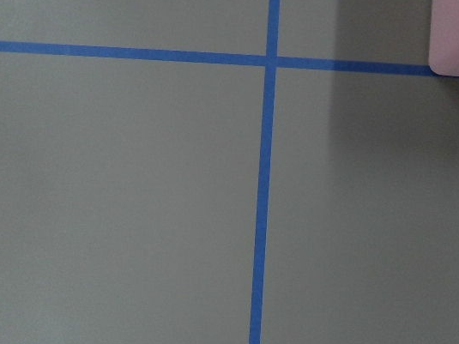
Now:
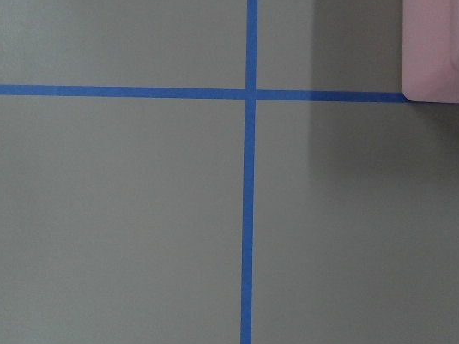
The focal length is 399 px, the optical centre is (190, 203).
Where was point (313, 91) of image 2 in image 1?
[337, 60]
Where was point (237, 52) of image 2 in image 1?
[259, 17]
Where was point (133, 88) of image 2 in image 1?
[149, 51]
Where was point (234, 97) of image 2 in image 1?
[254, 63]
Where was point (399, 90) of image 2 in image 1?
[426, 63]
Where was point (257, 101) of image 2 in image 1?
[278, 69]
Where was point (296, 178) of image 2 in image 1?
[314, 151]
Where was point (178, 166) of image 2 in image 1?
[192, 134]
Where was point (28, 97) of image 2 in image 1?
[39, 56]
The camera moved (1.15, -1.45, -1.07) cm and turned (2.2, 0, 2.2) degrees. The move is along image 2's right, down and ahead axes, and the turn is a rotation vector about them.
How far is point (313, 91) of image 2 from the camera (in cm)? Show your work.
Match in image 1: (337, 60)
Lens distortion: small
Corrected for the turn = (337, 60) rotated by (-2.2, 0, -2.2) degrees = (330, 72)
Parallax in y = 72 - 91 = -19 px
Pixels from centre = 72 - 203 = -131 px
Depth = (focal length * move down - pixels from centre * move ahead) / parallax = (399 * (-1.45) - (-131) * (-1.07)) / (-19) = (-578.55 - 140.17) / (-19) = -718.72 / (-19) = 37.8 cm
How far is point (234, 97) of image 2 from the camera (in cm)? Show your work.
Match in image 1: (254, 63)
Lens distortion: small
Corrected for the turn = (254, 63) rotated by (-2.2, 0, -2.2) degrees = (248, 78)
Parallax in y = 78 - 97 = -19 px
Pixels from centre = 78 - 203 = -125 px
Depth = (focal length * move down - pixels from centre * move ahead) / parallax = (399 * (-1.45) - (-125) * (-1.07)) / (-19) = (-578.55 - 133.75) / (-19) = -712.3 / (-19) = 37.5 cm
